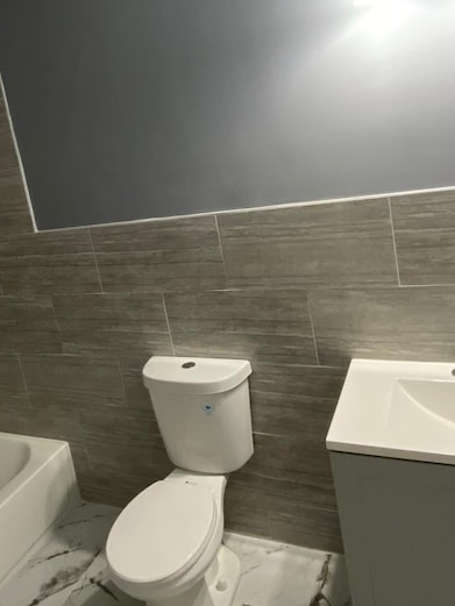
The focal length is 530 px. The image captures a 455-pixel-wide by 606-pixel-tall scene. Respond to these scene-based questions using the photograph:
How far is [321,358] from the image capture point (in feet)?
5.93

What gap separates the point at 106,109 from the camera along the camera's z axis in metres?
1.79

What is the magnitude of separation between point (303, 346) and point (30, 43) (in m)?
1.45

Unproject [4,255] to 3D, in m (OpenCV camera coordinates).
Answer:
(-0.94, -0.20, 2.18)

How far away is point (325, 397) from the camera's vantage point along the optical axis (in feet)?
6.10

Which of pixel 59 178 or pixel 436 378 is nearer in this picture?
pixel 436 378

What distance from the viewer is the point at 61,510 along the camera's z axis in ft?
8.03

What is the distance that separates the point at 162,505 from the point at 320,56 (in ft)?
4.84

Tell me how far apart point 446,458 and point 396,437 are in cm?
12

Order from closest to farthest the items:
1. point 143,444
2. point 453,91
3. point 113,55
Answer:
point 453,91, point 113,55, point 143,444

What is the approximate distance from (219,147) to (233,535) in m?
1.52

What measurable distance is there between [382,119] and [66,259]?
1.27m

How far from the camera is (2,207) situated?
6.89ft

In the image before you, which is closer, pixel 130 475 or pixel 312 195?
pixel 312 195

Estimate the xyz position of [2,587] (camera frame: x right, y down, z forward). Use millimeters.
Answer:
(-869, 1081, 2168)

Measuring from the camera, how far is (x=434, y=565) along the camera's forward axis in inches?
56.4

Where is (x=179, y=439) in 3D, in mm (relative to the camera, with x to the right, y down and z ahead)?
(-173, 469, 1953)

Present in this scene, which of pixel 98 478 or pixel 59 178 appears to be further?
pixel 98 478

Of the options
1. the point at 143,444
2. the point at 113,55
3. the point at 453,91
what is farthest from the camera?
the point at 143,444

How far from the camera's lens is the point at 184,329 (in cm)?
198

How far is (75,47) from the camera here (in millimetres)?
1743

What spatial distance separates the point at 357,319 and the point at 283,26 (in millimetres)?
919

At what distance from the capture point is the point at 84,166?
190 cm
